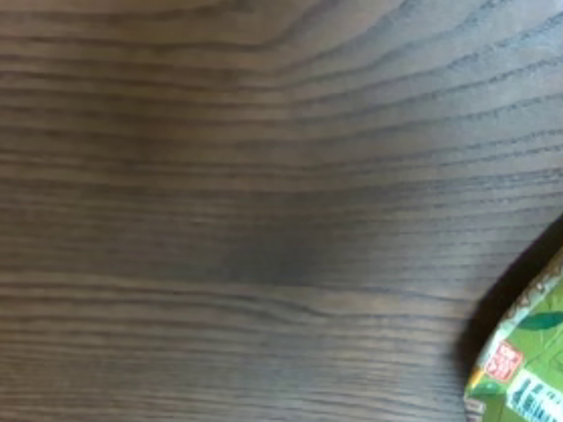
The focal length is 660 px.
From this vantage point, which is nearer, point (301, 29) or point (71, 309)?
point (301, 29)

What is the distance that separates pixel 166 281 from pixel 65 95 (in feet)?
0.28

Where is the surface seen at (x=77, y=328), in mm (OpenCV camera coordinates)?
(-90, 53, 305)

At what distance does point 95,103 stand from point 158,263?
70 mm

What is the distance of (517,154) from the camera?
259 millimetres

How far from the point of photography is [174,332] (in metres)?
0.30

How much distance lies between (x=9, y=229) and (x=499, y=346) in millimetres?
212

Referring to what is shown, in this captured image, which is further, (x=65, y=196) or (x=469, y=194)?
(x=65, y=196)

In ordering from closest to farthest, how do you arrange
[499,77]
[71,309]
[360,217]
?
[499,77] < [360,217] < [71,309]

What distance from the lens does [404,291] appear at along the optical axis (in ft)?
0.92

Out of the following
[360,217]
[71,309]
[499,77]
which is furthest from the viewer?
[71,309]

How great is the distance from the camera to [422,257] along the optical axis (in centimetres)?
27.5

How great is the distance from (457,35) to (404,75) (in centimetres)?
2.5

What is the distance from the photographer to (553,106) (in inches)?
9.93

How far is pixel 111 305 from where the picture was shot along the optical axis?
30.0 cm

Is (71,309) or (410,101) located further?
(71,309)

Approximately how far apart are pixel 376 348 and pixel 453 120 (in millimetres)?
106

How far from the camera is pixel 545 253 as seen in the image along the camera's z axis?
268mm

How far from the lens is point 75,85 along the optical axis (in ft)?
0.91

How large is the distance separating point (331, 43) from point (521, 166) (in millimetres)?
90

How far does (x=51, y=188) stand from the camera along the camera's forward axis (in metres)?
0.29

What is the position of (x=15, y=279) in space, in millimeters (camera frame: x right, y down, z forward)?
(-115, 31, 303)

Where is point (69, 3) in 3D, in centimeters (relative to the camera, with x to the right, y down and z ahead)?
(-7.9, -7.8, 26.9)
